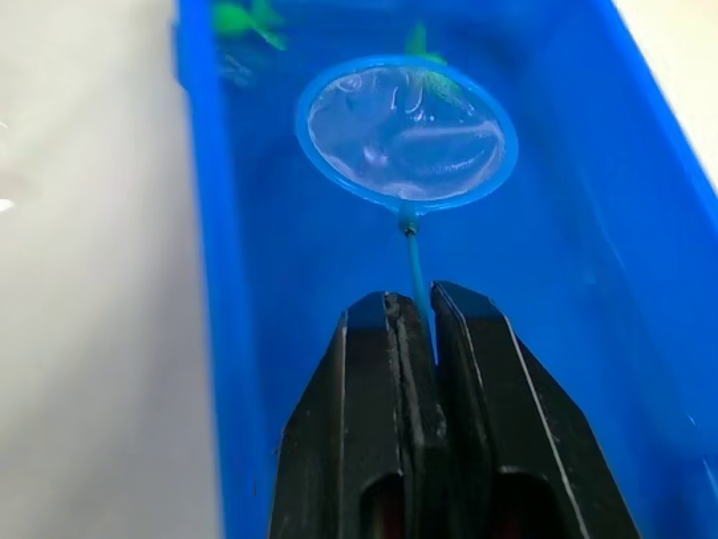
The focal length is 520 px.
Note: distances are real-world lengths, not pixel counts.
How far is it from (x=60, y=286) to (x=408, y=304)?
0.157m

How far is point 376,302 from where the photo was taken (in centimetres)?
8.1

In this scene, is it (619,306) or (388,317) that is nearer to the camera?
(388,317)

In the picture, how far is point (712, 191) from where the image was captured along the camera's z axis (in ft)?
0.610

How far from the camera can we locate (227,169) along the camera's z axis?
0.156 metres

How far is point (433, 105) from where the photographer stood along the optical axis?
0.605ft

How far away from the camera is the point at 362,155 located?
0.177 metres

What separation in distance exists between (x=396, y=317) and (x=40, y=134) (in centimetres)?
20.8

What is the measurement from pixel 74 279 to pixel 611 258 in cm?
21.7

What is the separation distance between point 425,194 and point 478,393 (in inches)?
4.58

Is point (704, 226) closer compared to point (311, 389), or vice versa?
point (311, 389)

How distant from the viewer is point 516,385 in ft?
0.209

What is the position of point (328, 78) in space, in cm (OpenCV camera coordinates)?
(-1.1, -6.7, 18.3)

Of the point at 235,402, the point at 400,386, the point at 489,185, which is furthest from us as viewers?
the point at 489,185

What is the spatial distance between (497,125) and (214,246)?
105 mm

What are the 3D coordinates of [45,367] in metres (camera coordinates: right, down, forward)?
(-0.102, 0.032, 0.174)

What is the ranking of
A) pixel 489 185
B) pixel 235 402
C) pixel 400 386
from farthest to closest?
1. pixel 489 185
2. pixel 235 402
3. pixel 400 386

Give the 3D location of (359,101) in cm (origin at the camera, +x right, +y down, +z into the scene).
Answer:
(0.0, -5.9, 18.3)

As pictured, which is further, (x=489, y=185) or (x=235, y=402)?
(x=489, y=185)

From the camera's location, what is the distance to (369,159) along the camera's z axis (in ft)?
0.580

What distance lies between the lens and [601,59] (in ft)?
0.718

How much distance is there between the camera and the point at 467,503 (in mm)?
60

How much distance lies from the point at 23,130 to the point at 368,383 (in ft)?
0.727
